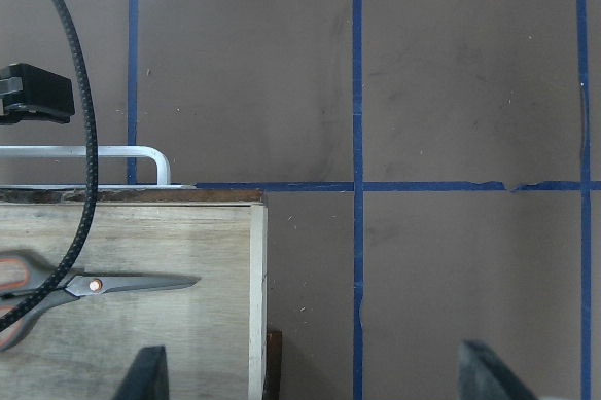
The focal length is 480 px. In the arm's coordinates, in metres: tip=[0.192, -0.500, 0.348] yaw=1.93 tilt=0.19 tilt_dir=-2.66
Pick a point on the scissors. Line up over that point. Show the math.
Scissors: pixel (7, 278)
Going straight down, the gripper lands at: (297, 263)
Offset right in the picture ≈ -0.238 m
Offset up in the picture ≈ 0.004 m
Picture right, in the arm's axes = (cos(yaw), sin(yaw)) = (cos(1.93), sin(1.93)) = (-0.352, 0.936)
Picture up, in the arm's axes = (-sin(yaw), cos(yaw)) = (-0.936, -0.352)
Move = offset right × picture right + offset up × picture up = -0.238 × (-0.352, 0.936) + 0.004 × (-0.936, -0.352) = (0.080, -0.224) m
Target = tip + move = (0.192, -0.500) + (0.080, -0.224) = (0.272, -0.724) m
Distance to move = √(0.080² + (-0.224)²) = 0.238 m
Lined up to begin with (within 0.02 m)? 0.238 ≥ 0.02, so no
